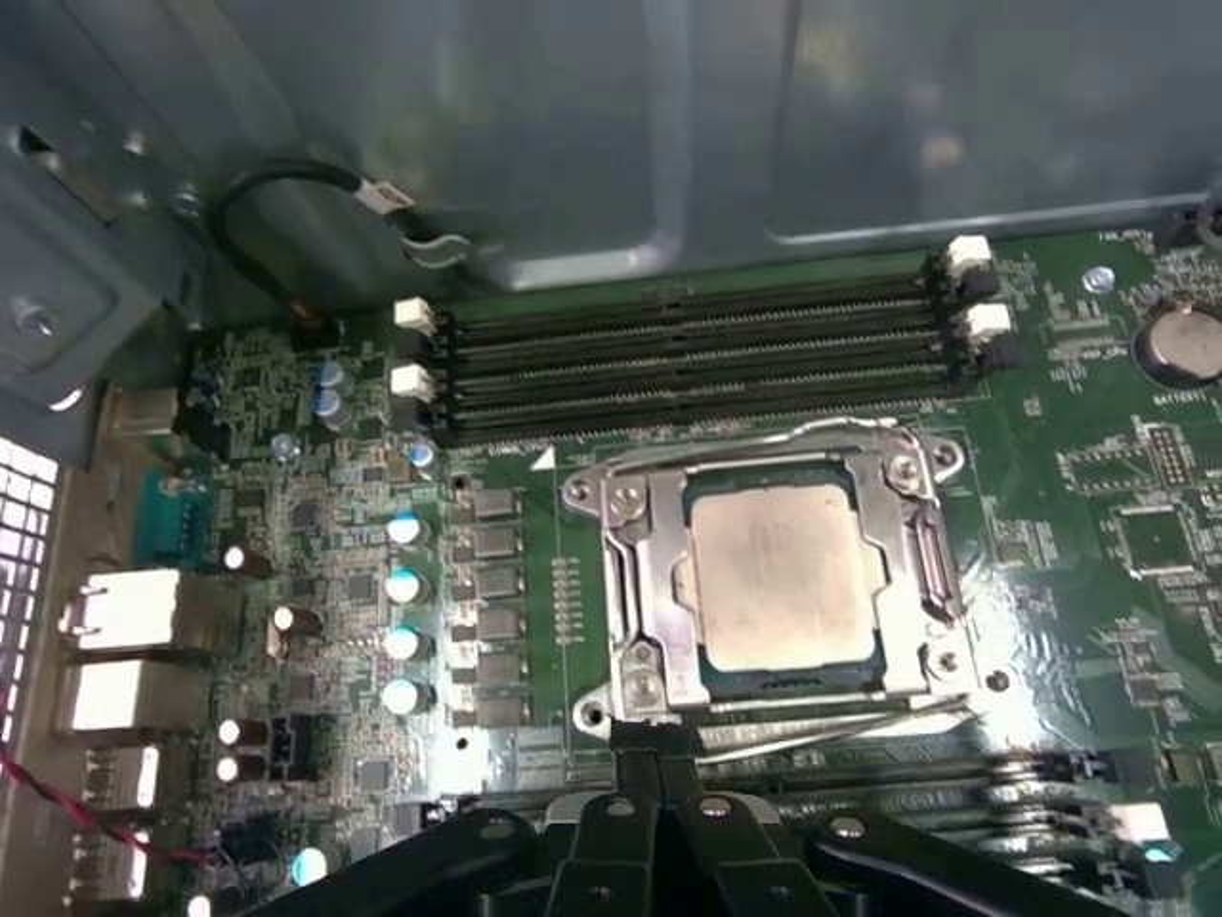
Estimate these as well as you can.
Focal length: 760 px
To grasp the cpu, what opening width is needed? Use m.
About 0.041 m.
